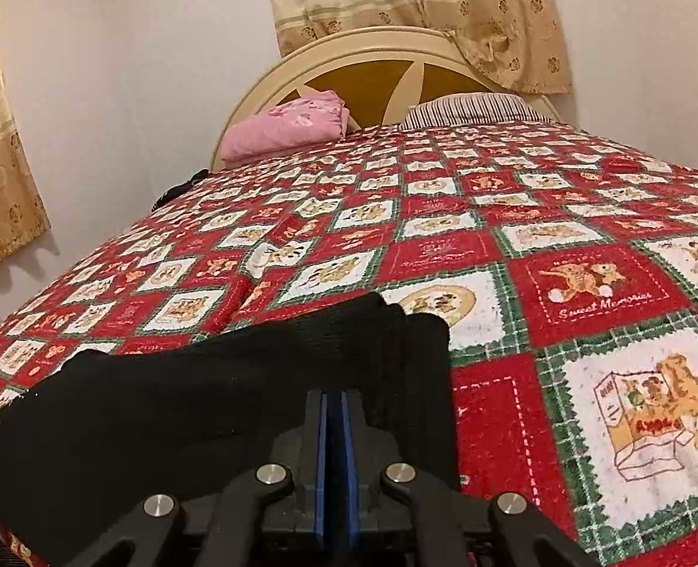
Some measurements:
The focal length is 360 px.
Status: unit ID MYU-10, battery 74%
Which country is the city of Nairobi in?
Kenya
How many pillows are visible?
Two pillows are visible.
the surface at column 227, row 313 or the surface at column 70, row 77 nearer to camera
the surface at column 227, row 313
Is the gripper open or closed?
The gripper looks closed or almost closed.
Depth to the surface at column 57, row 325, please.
42.1 centimeters
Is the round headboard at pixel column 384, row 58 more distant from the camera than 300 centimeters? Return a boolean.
false
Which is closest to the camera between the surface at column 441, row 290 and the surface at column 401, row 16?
the surface at column 441, row 290
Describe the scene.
A bed with a red, white and green patchwork-patterned cover stands in a room with pale walls. A pink pillow and a striped pillow lie near the curved headboard, with patterned tan curtains nearby. A folded black cloth lies on the bed in front of the gripper.
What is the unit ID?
The unit ID is MYU-10.
